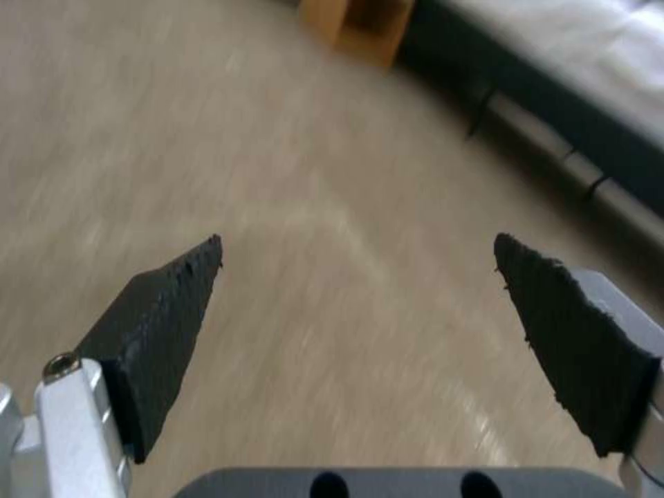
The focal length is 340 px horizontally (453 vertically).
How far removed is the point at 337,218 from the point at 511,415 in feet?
1.332

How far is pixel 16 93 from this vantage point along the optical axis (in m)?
0.534

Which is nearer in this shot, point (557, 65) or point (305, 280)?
point (305, 280)

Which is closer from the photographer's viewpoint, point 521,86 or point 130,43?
point 130,43

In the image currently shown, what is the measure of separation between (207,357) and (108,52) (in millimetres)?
632

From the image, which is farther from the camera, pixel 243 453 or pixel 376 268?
pixel 376 268

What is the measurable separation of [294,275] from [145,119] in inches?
14.72

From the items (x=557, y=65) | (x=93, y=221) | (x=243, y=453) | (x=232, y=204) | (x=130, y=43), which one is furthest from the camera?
(x=557, y=65)

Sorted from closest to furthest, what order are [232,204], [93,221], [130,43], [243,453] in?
[243,453], [93,221], [232,204], [130,43]

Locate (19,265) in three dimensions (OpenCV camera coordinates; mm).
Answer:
(-347, 14, 370)

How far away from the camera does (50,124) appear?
0.523 meters

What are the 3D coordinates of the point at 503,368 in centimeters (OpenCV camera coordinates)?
(31.5, 16.6, 61.3)

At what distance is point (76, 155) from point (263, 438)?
431 mm

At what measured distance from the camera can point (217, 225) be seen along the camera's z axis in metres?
0.538

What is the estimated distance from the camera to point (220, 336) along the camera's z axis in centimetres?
42.0

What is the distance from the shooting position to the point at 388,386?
1.571 ft

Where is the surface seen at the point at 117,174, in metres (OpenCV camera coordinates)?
(-0.331, -0.085, 0.515)

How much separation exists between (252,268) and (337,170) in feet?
1.252

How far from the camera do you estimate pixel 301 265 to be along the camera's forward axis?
55.9cm

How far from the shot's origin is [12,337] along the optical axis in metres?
0.326

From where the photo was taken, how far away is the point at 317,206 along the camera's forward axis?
2.266 ft

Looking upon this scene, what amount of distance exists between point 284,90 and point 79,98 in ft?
1.761

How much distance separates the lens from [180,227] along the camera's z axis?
504 mm
